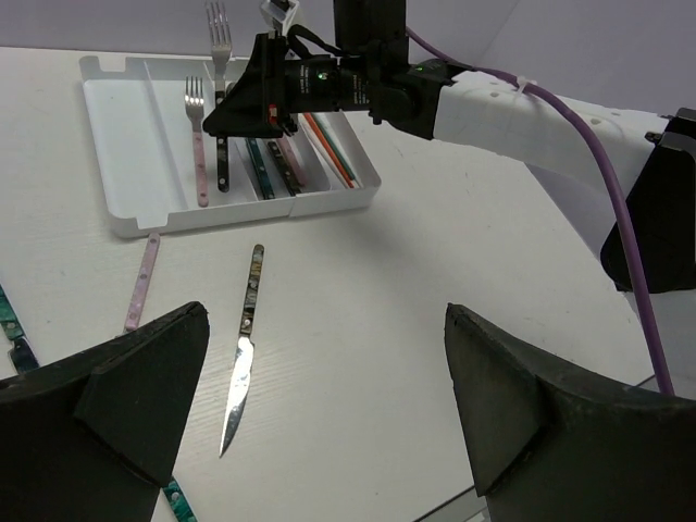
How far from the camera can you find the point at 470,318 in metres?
0.122

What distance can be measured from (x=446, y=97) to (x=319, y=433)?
345 millimetres

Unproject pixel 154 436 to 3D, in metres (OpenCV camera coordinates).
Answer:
(-0.047, 0.044, 0.108)

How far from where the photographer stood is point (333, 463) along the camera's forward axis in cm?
41.6

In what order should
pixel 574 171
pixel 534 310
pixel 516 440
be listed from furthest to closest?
pixel 534 310, pixel 574 171, pixel 516 440

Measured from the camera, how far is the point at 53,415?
7.2 cm

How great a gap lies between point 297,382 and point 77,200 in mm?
316

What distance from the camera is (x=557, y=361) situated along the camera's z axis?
0.090 metres

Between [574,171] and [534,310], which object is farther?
[534,310]

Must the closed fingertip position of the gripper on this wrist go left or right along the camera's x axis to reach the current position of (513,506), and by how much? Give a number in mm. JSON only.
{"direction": "right", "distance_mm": 42}

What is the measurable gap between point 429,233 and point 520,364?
0.553 m

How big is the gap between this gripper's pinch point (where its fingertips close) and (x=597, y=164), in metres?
0.296

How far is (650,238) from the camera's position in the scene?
32.3 centimetres

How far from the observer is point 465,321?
12.3 cm

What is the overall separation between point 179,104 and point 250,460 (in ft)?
1.548

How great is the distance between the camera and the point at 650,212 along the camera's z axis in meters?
0.315

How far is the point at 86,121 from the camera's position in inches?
20.90

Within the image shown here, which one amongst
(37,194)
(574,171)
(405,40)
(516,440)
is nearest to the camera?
(516,440)

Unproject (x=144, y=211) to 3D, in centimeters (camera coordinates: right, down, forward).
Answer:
(-22.5, -6.2, 48.8)

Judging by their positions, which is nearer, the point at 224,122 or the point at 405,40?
the point at 405,40

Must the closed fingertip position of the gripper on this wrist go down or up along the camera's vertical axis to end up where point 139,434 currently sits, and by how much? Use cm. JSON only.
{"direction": "down", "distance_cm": 2.3}

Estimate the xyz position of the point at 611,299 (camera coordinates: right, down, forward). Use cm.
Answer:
(44.4, 5.6, 69.0)

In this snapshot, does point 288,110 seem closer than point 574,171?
No

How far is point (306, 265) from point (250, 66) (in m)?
0.232

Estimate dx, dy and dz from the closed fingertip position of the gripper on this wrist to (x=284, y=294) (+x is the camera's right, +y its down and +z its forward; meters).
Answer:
(-0.059, 0.017, 0.347)

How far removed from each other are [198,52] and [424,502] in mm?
693

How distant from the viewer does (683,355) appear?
0.363 meters
